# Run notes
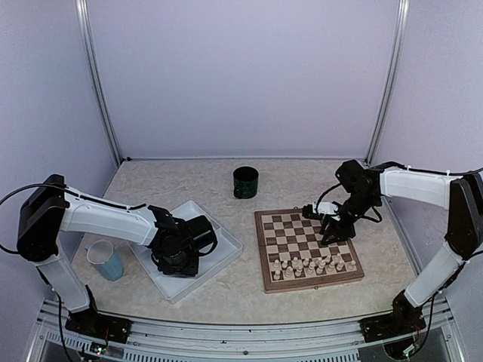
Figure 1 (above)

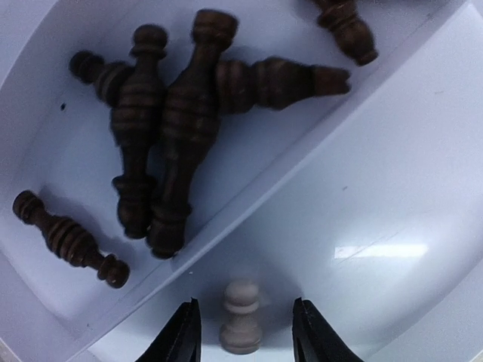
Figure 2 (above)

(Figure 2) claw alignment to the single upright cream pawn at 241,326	Left 0.2 cm / down 0.6 cm.
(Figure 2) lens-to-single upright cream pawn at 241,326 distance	9.4 cm.
